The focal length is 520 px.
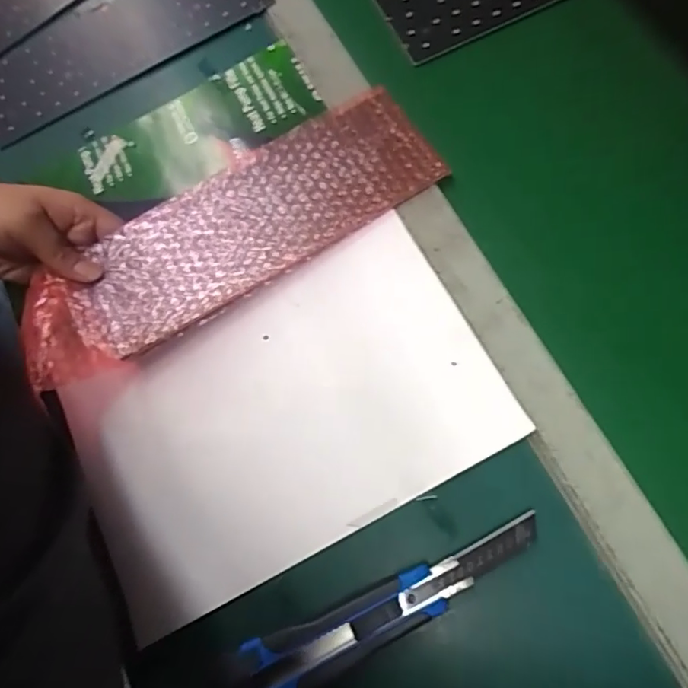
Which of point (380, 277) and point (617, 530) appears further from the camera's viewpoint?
point (380, 277)

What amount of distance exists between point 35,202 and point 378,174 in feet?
0.823

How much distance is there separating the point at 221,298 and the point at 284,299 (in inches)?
1.82

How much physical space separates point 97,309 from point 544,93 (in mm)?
416

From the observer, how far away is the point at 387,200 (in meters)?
0.395

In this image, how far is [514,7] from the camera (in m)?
0.445

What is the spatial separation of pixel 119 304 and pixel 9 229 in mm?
89

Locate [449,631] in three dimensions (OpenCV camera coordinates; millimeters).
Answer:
(76, 206, 375)

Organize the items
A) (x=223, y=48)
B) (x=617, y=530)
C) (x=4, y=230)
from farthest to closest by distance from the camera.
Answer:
(x=223, y=48), (x=4, y=230), (x=617, y=530)

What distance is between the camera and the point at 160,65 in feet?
1.579

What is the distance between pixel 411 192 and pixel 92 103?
308 millimetres

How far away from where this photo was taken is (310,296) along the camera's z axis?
39.3 cm

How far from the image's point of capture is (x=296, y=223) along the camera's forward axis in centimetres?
39.7

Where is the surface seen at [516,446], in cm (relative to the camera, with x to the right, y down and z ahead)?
(11.3, 6.7, 33.8)

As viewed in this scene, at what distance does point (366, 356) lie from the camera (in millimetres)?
382

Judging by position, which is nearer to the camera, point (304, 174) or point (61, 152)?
point (304, 174)

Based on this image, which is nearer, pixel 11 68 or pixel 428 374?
pixel 428 374

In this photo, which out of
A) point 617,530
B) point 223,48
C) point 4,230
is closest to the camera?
point 617,530

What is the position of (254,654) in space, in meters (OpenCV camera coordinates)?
(-0.053, 0.187, 0.319)

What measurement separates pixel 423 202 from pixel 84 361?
10.77 inches

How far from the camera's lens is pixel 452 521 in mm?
336

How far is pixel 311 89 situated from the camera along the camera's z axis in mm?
445

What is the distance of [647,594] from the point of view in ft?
1.014
